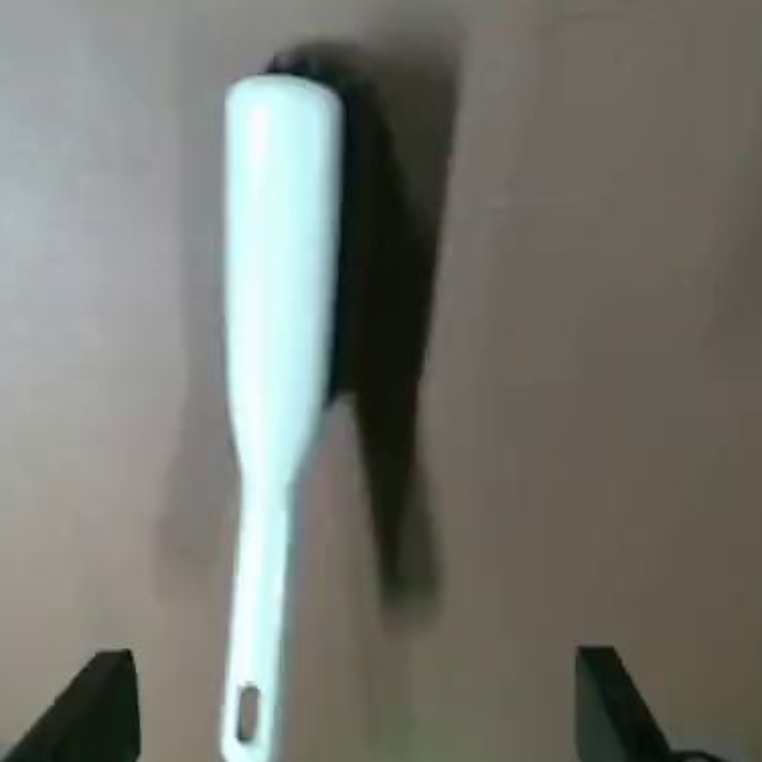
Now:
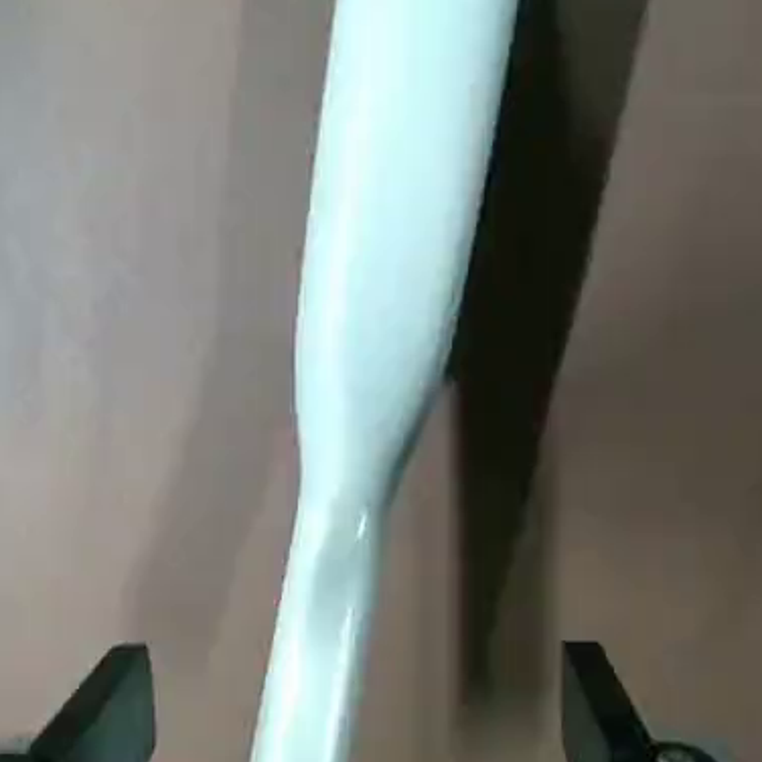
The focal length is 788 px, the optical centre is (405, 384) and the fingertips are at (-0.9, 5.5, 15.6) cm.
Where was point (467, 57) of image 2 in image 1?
[310, 247]
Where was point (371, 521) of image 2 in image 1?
[288, 517]
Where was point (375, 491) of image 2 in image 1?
[289, 498]
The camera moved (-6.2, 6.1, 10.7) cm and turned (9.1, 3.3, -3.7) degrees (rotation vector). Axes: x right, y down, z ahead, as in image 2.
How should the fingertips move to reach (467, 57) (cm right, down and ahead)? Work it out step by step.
Match in image 1: (310, 247)
Lens distortion: small
With the camera's turn undone = (310, 247) rotated by (-9.1, -3.3, 3.7) degrees = (270, 366)
Parallax in y = 366 - 57 = 309 px
Pixels from centre = 366 - 384 = -18 px
Depth = (focal length * move down - pixels from centre * move ahead) / parallax = (788 * 6.1 - (-18) * 10.7) / 309 = (4806.8 - (-192.6)) / 309 = 4999.4 / 309 = 16.2 cm
Right of the camera = (x - centre x) * depth / focal length = (467 - 405) * 16.2 / 788 = 1.3 cm
Down from the camera = (y - centre y) * depth / focal length = (57 - 384) * 16.2 / 788 = -6.7 cm
From the fingertips = (right, down, depth) - fingertips = (1.3, -6.7, 16.2) - (-0.9, 5.5, 15.6) = (2.2, -12.2, 0.6) cm
Between the fingers? no
